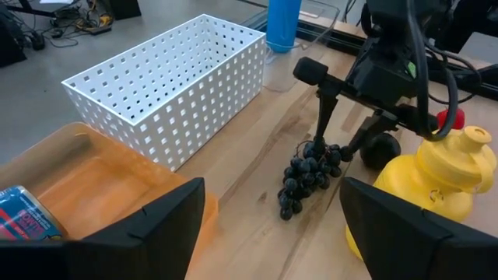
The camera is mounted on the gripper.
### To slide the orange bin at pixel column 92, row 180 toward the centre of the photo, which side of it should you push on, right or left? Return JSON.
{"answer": "left"}

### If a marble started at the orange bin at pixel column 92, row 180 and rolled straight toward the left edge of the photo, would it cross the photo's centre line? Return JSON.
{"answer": "no"}

